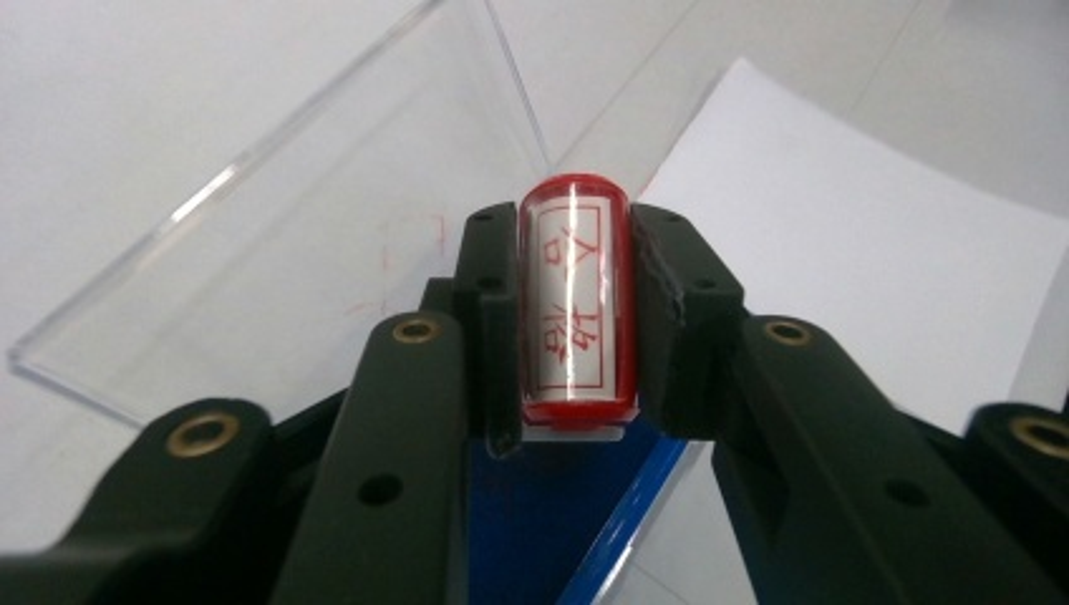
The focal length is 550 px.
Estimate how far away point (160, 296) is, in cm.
20.6
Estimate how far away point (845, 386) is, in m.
0.07
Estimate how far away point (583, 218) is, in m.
0.10
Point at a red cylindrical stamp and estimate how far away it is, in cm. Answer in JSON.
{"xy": [576, 291], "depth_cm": 10.2}
